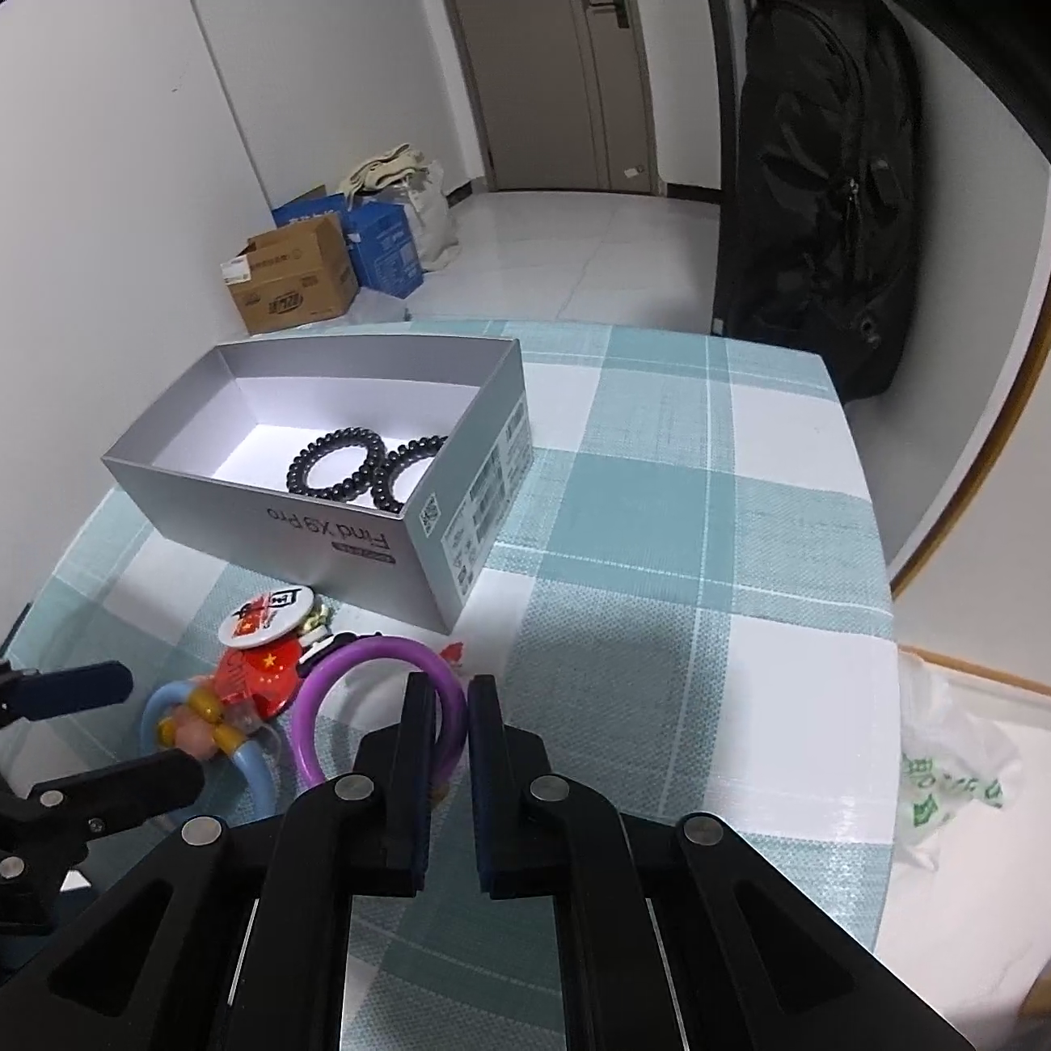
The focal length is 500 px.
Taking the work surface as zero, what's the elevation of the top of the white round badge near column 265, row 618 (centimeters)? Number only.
2.0
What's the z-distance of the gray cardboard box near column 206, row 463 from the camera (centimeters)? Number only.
26.1
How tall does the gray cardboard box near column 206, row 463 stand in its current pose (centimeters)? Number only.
6.2
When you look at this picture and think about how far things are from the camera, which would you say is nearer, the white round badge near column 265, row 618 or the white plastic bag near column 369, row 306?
white round badge
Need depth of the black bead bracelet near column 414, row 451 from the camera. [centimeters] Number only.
23.1
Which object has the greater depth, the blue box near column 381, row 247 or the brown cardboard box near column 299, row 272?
blue box
